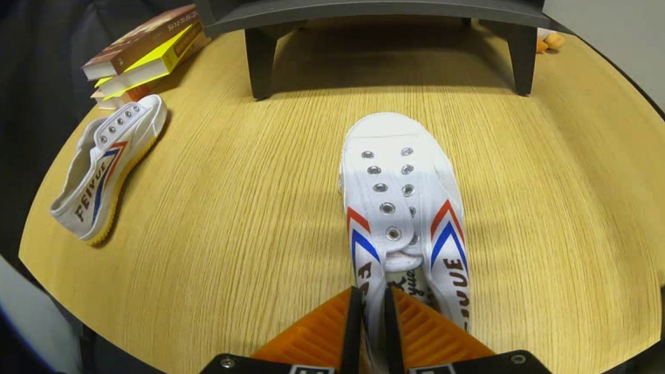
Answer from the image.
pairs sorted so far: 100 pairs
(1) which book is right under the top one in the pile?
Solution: the bright yellow one
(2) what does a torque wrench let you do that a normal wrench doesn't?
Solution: it lets you tighten a bolt to a set amount of torque.
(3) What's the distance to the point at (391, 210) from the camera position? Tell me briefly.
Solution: The depth is 15.1 centimeters.
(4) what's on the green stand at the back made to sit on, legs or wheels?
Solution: legs, but the stand is black, not green
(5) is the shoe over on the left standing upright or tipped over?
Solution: it's tipped over onto its side.
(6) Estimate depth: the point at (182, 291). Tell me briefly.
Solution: About 19.1 centimeters from the camera.
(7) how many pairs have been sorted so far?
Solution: 100 pairs have been sorted so far.
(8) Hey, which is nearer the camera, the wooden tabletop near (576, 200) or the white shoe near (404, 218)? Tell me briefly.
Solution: the white shoe
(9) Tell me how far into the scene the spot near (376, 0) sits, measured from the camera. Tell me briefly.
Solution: The depth is 19.2 centimeters.
